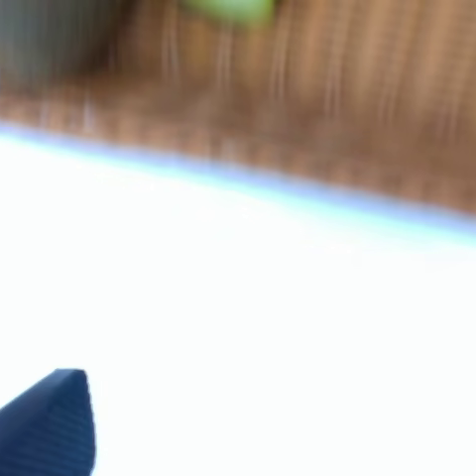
**How far is the tan basket near (x=378, y=129) from the end of the gripper fingers?
(1) 0.33 metres
(2) 0.16 metres**
2

